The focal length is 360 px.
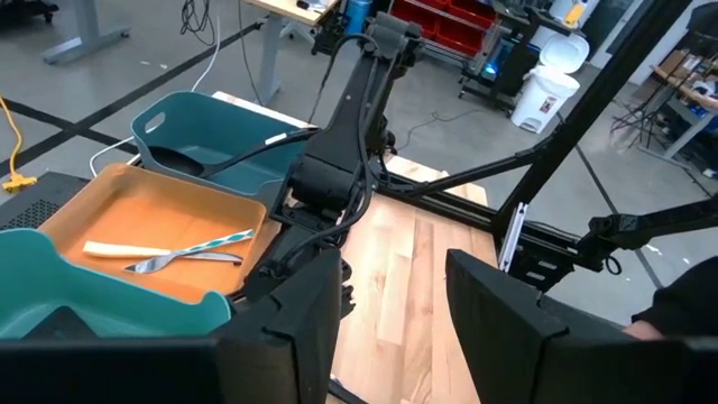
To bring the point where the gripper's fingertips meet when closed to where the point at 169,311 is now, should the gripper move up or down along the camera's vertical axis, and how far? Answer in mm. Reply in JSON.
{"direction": "down", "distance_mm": 112}

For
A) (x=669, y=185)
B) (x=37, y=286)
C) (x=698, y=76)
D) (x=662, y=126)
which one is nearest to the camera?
(x=37, y=286)

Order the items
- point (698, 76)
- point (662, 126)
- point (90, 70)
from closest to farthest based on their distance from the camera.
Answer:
point (90, 70) → point (698, 76) → point (662, 126)

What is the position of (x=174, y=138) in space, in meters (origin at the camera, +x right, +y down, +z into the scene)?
(-0.360, -0.128, 0.693)

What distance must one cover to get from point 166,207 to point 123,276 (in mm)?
146

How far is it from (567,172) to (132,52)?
12.486 ft

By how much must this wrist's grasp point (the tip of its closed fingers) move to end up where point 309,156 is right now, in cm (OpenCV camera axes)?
(-6.6, -7.0, 27.5)

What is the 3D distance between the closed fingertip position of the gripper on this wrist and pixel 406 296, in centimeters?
55.6

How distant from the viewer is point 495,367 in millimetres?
76

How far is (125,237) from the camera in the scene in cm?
55.3

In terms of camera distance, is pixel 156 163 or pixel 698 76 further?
pixel 698 76

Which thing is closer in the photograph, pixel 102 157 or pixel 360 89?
pixel 360 89

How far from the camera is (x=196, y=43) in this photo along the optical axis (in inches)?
119.93

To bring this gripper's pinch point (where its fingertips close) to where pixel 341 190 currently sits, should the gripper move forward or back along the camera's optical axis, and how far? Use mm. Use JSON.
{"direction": "forward", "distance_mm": 265}

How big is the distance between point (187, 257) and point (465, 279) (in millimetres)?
561

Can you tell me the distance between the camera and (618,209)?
10.351ft

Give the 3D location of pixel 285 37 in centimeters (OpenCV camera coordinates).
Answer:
(-77.7, -170.4, 367.5)

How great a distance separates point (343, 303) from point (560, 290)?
2.128 metres

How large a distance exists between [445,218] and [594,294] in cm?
190.7

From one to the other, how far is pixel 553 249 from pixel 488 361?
2.900ft

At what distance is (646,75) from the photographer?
5123mm

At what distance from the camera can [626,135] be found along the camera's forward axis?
4.853 metres

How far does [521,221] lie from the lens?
0.787 metres

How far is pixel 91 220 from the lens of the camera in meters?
0.545

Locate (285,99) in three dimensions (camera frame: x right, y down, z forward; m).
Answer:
(-0.588, -0.815, 2.793)

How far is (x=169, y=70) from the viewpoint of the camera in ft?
8.573

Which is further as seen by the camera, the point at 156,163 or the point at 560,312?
the point at 156,163
